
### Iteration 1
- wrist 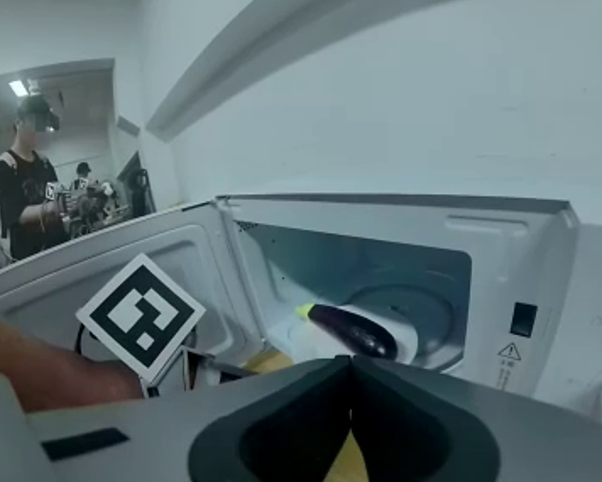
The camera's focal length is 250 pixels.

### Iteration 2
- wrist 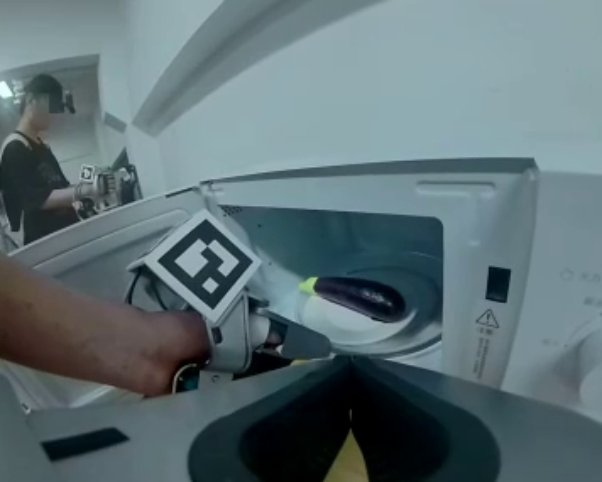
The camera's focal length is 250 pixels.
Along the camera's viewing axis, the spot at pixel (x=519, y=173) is 85 millimetres out.
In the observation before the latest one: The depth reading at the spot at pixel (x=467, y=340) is 136 millimetres.
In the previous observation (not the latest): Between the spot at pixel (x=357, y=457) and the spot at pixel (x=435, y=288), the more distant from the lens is the spot at pixel (x=435, y=288).
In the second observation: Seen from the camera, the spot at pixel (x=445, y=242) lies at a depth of 127 millimetres.
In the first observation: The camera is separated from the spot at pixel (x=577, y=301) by 59 millimetres.
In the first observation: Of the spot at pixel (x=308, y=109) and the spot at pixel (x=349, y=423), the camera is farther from the spot at pixel (x=308, y=109).
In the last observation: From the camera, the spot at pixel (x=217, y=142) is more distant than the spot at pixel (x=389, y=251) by 726 millimetres.
